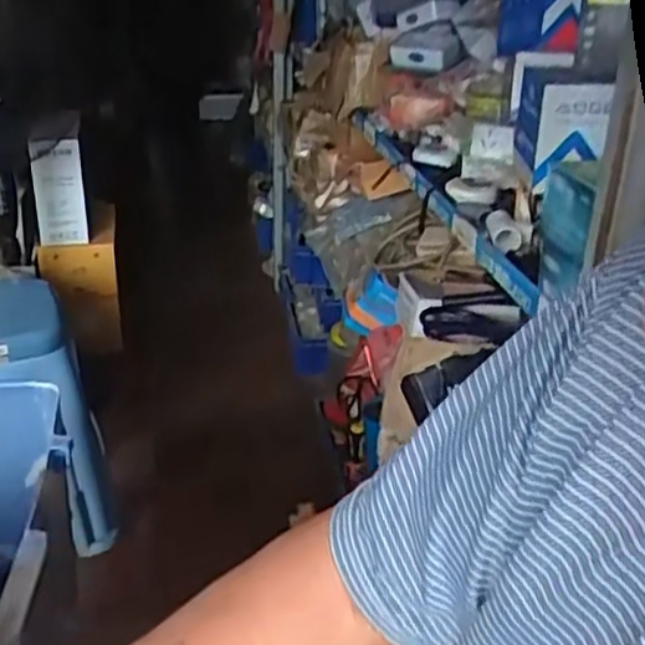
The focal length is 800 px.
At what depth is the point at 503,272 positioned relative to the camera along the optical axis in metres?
0.817

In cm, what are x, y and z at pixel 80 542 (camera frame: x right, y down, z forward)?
(-48.4, 44.0, 158.8)

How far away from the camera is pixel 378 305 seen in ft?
4.472

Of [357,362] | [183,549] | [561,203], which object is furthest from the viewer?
[183,549]

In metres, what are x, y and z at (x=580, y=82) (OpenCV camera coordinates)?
(0.233, -0.216, 0.731)

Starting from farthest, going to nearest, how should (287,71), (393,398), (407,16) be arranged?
(287,71) > (407,16) > (393,398)

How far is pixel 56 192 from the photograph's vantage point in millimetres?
2108

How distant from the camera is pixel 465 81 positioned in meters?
1.209

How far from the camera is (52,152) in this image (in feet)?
6.527

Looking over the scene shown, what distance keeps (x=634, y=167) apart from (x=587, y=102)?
16.0cm

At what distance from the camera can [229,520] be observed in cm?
204.5

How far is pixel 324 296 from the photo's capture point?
84.81 inches

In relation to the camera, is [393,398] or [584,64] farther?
[393,398]

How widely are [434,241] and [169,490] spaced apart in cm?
104.3

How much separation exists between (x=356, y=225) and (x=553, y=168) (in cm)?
79.5

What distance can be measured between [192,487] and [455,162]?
3.962ft

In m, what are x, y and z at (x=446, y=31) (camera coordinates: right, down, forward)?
(0.204, -0.478, 1.327)

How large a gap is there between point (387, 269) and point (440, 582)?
0.995m

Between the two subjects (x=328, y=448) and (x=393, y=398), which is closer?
(x=393, y=398)

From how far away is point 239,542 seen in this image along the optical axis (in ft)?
6.721

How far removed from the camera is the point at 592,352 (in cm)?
29.4

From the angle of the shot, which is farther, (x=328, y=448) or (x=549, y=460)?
(x=328, y=448)

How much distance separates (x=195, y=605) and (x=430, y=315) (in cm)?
71.5
